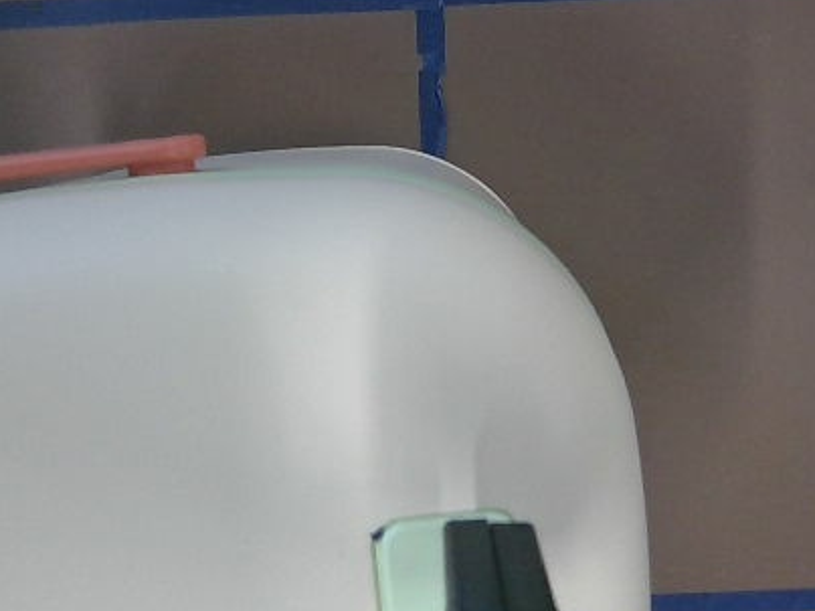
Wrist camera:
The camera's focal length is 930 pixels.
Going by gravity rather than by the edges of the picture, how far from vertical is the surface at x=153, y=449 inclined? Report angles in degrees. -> 82
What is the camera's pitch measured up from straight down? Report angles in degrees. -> 14
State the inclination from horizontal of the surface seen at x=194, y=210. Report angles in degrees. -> 54
